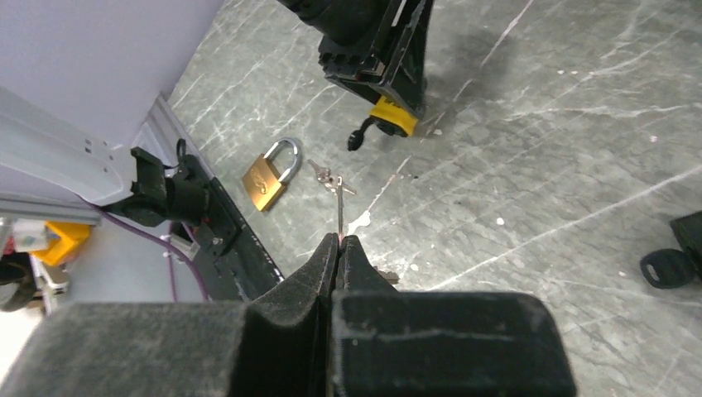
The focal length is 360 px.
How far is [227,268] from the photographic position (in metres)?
0.514

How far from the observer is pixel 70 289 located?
0.779 metres

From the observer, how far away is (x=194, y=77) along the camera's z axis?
659 mm

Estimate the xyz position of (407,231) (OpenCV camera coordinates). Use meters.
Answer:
(0.053, 0.036, 0.377)

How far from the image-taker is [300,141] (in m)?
0.484

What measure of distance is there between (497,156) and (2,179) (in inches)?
32.09

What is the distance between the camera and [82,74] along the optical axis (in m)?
0.610

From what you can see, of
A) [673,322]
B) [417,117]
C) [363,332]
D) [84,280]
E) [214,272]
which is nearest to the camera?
[363,332]

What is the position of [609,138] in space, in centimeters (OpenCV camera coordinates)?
(20.8, -4.8, 29.4)

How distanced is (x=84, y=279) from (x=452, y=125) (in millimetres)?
818

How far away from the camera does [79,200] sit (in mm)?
732

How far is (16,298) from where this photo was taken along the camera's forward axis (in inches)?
53.39

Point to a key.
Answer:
[339,217]

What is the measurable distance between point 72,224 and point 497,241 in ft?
2.731

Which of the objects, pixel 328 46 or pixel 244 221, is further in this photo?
pixel 244 221

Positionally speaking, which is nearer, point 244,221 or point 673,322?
point 673,322

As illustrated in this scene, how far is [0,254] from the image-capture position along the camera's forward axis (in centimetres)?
109.4

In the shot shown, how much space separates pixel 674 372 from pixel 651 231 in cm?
9.9
